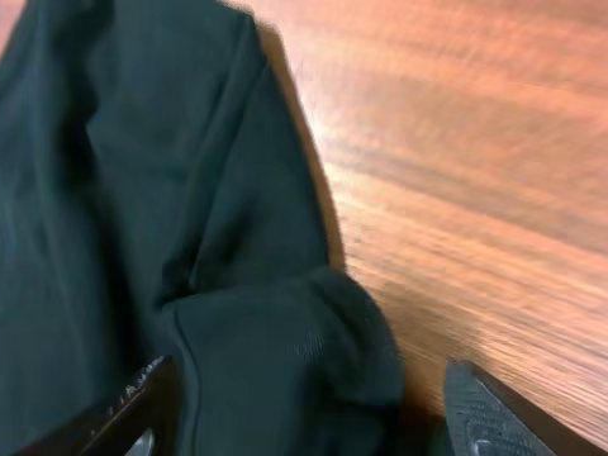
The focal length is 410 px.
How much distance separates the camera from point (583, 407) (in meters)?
0.163

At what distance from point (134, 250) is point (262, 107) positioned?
0.369 ft

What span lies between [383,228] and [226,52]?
13.1 cm

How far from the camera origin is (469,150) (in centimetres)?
18.8

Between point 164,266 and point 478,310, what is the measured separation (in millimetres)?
159

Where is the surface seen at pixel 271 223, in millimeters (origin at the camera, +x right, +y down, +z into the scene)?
(-16, -2, 209)

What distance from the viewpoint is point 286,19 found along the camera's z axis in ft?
0.745

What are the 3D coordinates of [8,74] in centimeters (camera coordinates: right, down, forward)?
(-20.4, -10.6, 28.9)

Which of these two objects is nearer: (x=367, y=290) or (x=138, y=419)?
(x=138, y=419)

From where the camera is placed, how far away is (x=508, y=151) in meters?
0.182

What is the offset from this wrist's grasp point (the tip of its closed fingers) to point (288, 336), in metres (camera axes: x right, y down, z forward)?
(-0.011, 0.015, 0.095)

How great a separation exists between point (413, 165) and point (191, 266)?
12.4 cm

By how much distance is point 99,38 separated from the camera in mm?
267

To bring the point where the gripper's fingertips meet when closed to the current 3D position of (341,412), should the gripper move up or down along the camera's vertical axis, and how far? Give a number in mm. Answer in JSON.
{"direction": "down", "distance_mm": 47}

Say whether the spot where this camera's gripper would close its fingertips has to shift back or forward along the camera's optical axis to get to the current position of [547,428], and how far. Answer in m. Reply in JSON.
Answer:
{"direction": "back", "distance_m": 0.034}

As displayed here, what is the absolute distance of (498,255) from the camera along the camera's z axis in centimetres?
18.0

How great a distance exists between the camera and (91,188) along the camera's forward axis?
9.92 inches

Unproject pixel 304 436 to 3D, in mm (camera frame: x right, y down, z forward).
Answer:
(0, 91, 178)

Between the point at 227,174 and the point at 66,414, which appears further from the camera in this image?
the point at 66,414

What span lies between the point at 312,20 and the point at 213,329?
17.1 cm

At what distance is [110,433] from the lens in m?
0.064

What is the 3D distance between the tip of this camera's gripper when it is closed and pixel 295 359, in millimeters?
93

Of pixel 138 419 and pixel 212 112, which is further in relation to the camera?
pixel 212 112

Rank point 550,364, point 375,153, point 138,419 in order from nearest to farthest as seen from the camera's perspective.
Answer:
point 138,419 → point 550,364 → point 375,153

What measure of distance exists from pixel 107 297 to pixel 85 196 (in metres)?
0.062

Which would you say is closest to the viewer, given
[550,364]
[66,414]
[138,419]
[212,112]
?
[138,419]

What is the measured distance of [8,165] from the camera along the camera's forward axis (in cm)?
27.9
